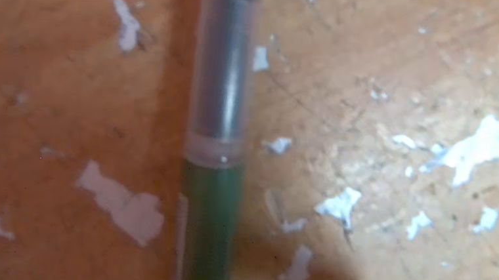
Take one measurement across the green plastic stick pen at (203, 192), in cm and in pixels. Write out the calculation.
Actual size ≈ 1.1 cm
Opposite edges: (182, 190), (240, 197)
Size in pixels = sqrt((240 - 182)^2 + (197 - 190)^2) = 58 px
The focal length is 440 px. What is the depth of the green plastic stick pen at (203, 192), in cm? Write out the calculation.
Depth = focal length * actual size / size in pixels = 440 * 1.1 / 58 = 8.3 cm
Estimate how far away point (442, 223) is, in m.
0.100
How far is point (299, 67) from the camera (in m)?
0.087
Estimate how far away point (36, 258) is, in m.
0.088
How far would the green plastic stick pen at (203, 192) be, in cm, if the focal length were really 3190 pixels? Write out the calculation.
Depth = focal length * actual size / size in pixels = 3190 * 1.1 / 58 = 60.5 cm
